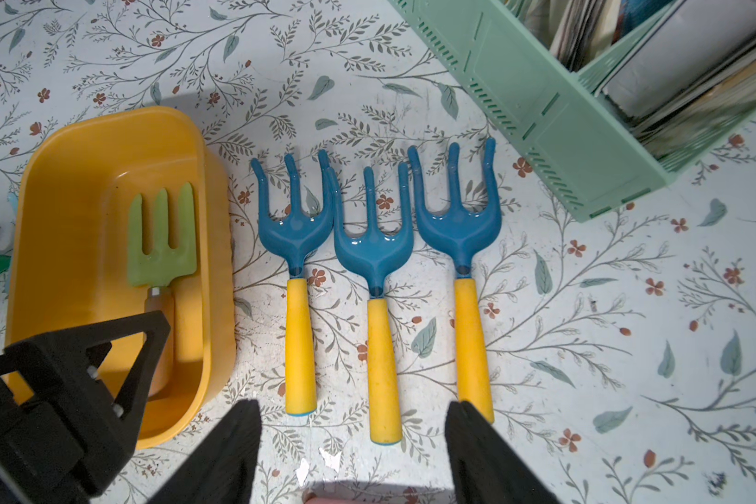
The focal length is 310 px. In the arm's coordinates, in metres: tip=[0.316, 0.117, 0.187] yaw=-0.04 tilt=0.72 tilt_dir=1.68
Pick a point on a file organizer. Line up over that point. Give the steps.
File organizer: pixel (526, 88)
Going straight down, the gripper lands at: (384, 360)
Gap right in the image ≈ 0.113 m
Gap up in the image ≈ 0.193 m
Image right, in the arm's axes = (cos(yaw), sin(yaw)) = (cos(-0.04), sin(-0.04)) = (0.999, -0.040)
Image up, in the arm's axes = (-sin(yaw), cos(yaw)) = (0.040, 0.999)
Move = gap right * image right + gap up * image up = 0.113 * (0.999, -0.040) + 0.193 * (0.040, 0.999) = (0.121, 0.188) m
Goal = tip + move = (0.316, 0.117) + (0.121, 0.188) = (0.437, 0.305) m
Distance to move = sqrt(0.121^2 + 0.188^2) = 0.224 m
Lined up before the move (within 0.02 m)? 0.224 >= 0.02, so no
